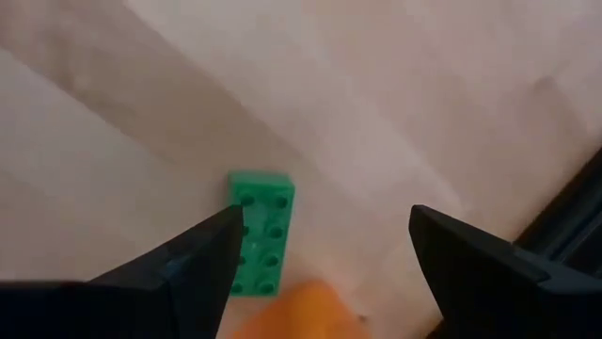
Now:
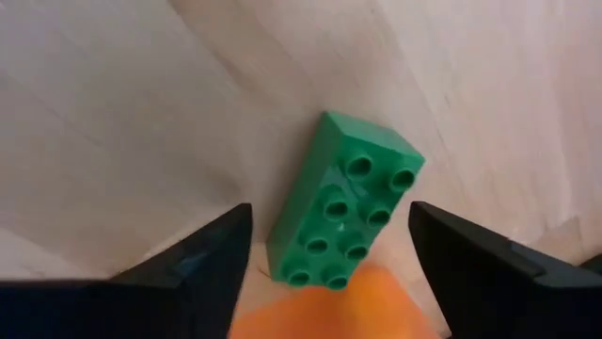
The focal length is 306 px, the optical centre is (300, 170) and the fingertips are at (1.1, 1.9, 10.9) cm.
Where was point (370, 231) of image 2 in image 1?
[277, 244]
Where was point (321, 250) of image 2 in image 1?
[243, 263]
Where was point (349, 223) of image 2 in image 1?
[257, 241]
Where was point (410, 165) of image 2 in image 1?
[283, 193]
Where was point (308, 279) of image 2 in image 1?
[242, 288]
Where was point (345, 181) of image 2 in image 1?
[243, 210]
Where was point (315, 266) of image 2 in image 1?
[246, 277]
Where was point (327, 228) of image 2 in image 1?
[244, 247]
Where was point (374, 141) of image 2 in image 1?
[255, 182]
